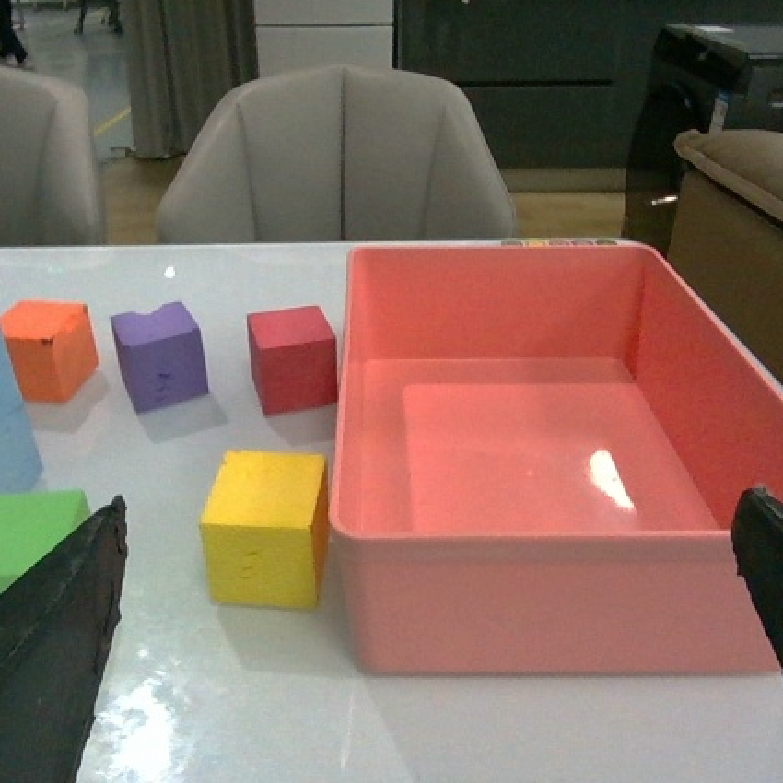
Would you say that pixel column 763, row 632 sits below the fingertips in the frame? Yes.
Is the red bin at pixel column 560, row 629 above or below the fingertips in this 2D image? Below.
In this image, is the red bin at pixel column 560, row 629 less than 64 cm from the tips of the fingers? Yes.
